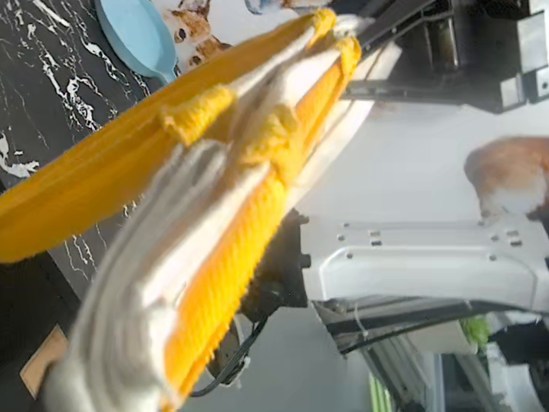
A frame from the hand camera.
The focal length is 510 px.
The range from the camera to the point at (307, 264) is 0.532 m.
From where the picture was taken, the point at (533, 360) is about 1.504 m away.
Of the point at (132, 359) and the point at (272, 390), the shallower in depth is the point at (132, 359).
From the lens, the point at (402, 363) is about 1.087 m away.
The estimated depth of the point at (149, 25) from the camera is 0.724 m.
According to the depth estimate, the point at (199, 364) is 0.106 m from the camera.
